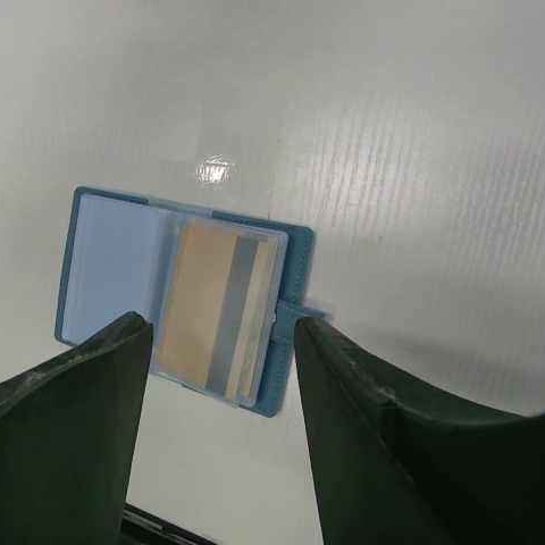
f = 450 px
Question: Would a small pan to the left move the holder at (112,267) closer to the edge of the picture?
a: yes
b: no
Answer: b

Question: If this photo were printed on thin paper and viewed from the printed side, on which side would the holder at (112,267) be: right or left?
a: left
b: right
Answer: a

